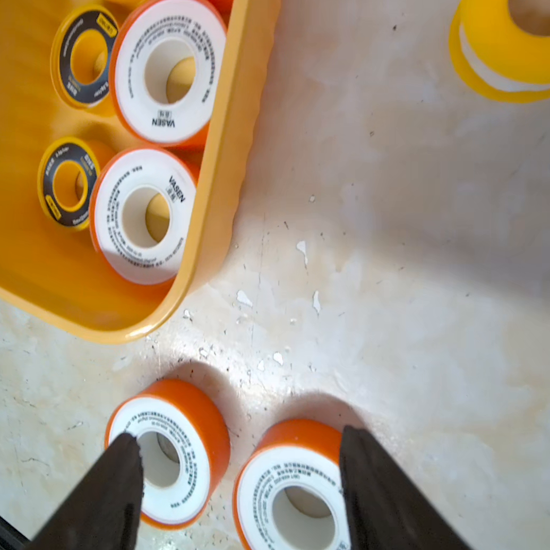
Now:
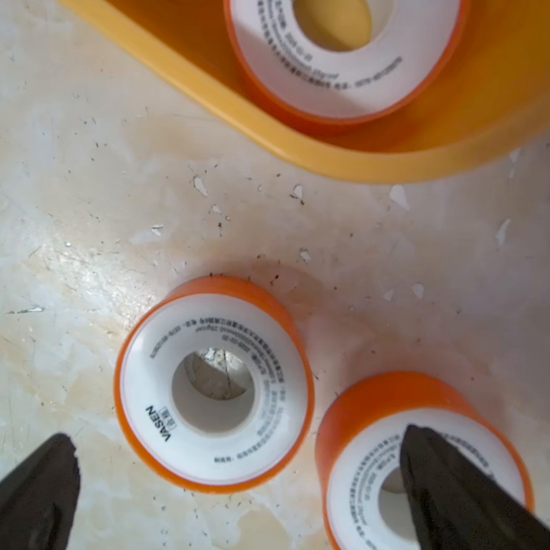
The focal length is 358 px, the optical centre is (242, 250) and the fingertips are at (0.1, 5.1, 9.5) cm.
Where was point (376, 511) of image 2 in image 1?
[276, 530]
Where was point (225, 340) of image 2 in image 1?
[153, 424]
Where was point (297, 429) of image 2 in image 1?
[207, 478]
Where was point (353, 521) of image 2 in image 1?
[264, 540]
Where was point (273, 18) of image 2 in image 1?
[119, 241]
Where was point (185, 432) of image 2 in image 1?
[151, 489]
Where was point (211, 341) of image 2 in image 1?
[147, 427]
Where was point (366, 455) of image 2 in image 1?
[254, 488]
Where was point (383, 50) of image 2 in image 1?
[172, 237]
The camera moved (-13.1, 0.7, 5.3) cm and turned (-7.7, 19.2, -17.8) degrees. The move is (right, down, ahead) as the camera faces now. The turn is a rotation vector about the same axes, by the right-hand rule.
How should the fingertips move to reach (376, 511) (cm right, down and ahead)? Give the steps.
Same point in image 1: (276, 530)
Lens distortion: small
With the camera's turn undone = (276, 530) rotated by (7.7, -19.2, 17.8) degrees = (79, 453)
Parallax in x = 79 - 376 = -297 px
Pixels from centre = 79 - 242 = -163 px
Depth = (focal length * move right - pixels from centre * move ahead) / parallax = (358 * (-13.1) - (-163) * 5.3) / (-297) = (-4689.8 - (-863.9)) / (-297) = -3825.9 / (-297) = 12.9 cm
Right of the camera ≈ 4.9 cm
Down from the camera ≈ 8.8 cm
From the fingertips = (right, down, depth) - fingertips = (4.9, 8.8, 12.9) - (0.1, 5.1, 9.5) = (4.8, 3.7, 3.4) cm
Would the fingertips close on that exact spot? no
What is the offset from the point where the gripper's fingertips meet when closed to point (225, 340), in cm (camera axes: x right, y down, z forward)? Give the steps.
Same point in image 1: (153, 424)
Lens distortion: small
With the camera's turn undone = (153, 424) rotated by (7.7, -19.2, 17.8) degrees = (-32, 334)
Parallax in x = -32 - 225 = -257 px
Pixels from centre = -32 - 242 = -274 px
Depth = (focal length * move right - pixels from centre * move ahead) / parallax = (358 * (-13.1) - (-274) * 5.3) / (-257) = (-4689.8 - (-1452.2)) / (-257) = -3237.6 / (-257) = 12.6 cm
Right of the camera ≈ -0.6 cm
Down from the camera ≈ 3.0 cm
From the fingertips = (right, down, depth) - fingertips = (-0.6, 3.0, 12.6) - (0.1, 5.1, 9.5) = (-0.7, -2.1, 3.1) cm
Would the fingertips close on that exact spot? no
